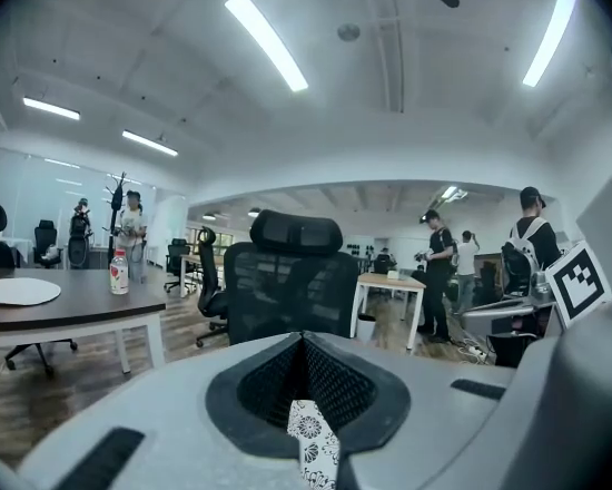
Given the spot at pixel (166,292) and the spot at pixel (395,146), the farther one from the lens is the spot at pixel (166,292).
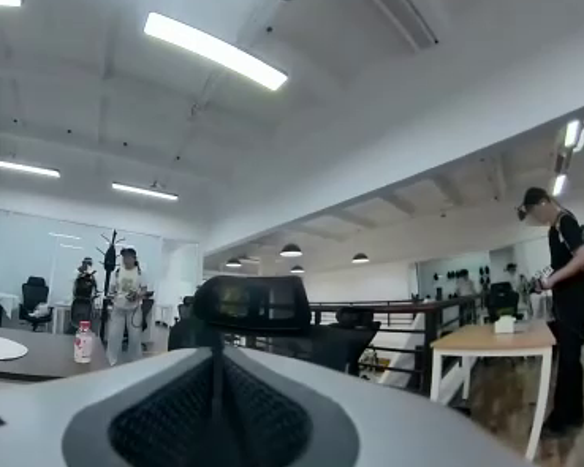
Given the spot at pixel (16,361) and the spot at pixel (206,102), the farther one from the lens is the spot at pixel (206,102).
